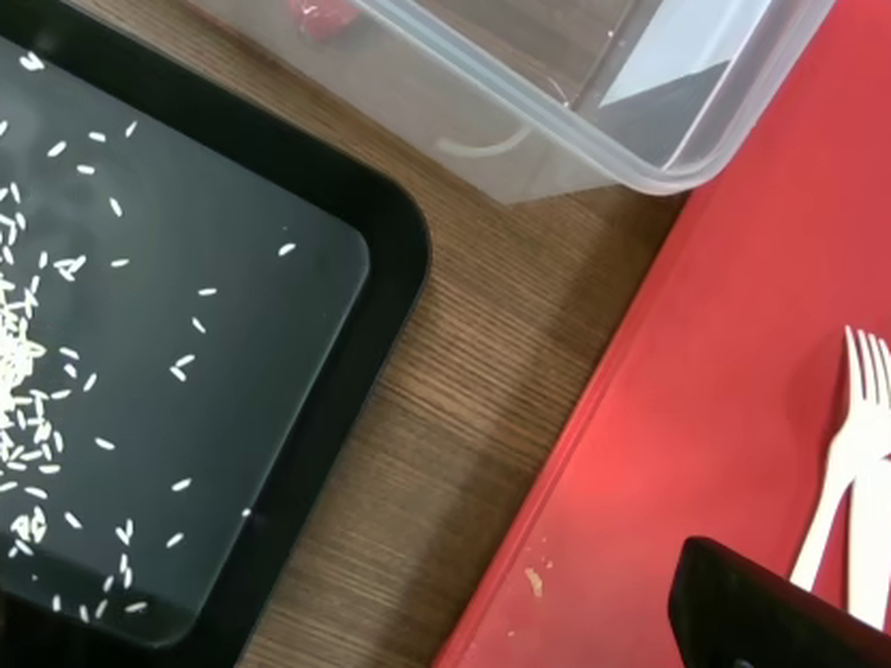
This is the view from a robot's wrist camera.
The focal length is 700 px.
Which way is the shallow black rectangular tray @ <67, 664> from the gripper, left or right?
left

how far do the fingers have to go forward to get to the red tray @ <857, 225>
20.8 centimetres

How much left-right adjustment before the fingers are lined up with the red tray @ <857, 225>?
right by 21.6 centimetres

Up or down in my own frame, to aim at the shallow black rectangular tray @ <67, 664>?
down

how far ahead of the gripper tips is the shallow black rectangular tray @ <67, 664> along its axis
8.0 centimetres

